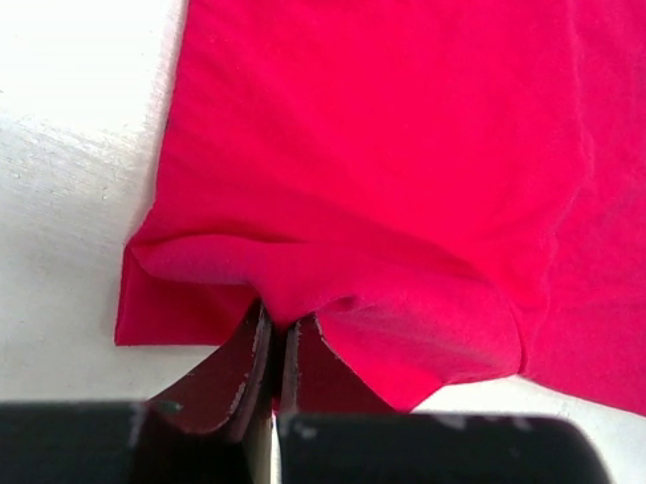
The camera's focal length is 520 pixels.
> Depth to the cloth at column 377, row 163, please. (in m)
0.205 metres
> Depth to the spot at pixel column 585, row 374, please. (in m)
0.325 metres
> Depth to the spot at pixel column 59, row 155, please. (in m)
0.142 metres
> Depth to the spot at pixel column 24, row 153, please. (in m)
0.137 metres
